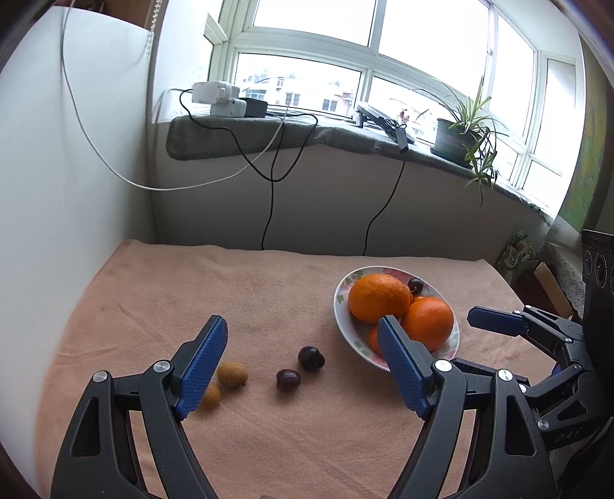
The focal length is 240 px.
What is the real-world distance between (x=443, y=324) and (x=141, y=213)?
54.5 centimetres

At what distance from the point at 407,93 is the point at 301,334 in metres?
1.37

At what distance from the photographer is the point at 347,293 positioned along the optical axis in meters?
0.30

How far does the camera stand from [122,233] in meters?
0.33

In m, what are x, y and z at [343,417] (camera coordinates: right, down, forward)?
(0.039, 0.154, 0.185)

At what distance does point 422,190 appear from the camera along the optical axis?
50.1 centimetres

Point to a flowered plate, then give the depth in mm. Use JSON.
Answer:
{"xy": [340, 307], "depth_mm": 269}

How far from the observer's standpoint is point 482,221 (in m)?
0.59

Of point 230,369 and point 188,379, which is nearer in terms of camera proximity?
point 188,379

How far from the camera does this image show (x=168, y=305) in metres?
0.26

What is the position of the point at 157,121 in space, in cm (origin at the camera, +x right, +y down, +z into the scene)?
(-28.5, -26.4, 34.4)

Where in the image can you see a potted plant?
[461, 134]

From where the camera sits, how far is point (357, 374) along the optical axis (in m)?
0.23

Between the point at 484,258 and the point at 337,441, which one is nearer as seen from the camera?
the point at 337,441

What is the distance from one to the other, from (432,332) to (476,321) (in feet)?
0.23

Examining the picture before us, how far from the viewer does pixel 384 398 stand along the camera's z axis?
7.97 inches

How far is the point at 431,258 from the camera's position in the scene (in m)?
0.45

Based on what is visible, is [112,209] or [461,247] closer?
[112,209]

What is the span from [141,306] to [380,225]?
1.655ft
